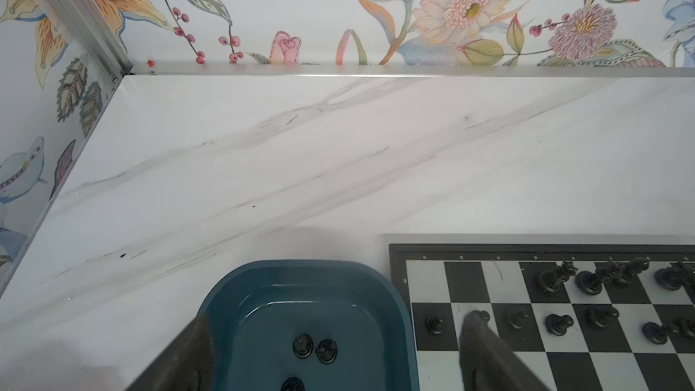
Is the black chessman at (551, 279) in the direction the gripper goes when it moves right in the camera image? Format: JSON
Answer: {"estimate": "yes"}
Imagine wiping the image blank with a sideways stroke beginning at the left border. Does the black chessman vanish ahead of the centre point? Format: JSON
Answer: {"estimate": "no"}
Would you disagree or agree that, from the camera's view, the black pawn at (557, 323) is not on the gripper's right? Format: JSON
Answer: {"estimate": "disagree"}
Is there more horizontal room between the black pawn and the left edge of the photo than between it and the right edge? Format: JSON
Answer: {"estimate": "yes"}
